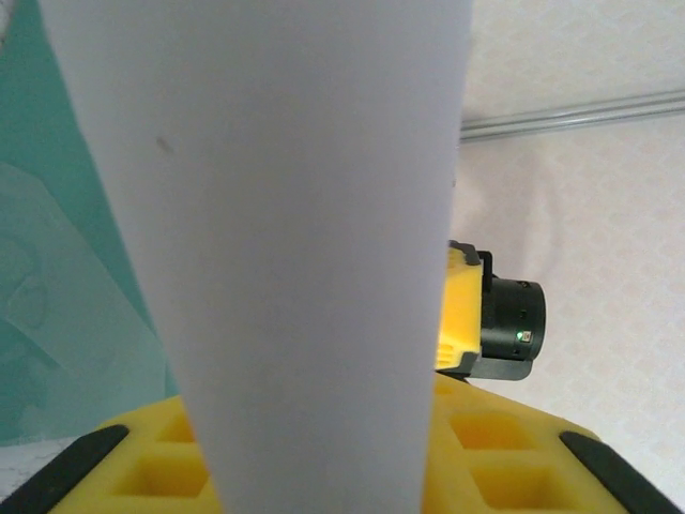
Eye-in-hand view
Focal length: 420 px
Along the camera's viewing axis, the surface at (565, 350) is 73.4 cm out.
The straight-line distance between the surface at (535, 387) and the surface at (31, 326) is 73.9 cm.
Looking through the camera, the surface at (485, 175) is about 83.4 cm away.
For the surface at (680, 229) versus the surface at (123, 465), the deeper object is the surface at (680, 229).
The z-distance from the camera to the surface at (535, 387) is 73.2 cm.
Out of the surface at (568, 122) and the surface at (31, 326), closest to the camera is the surface at (31, 326).
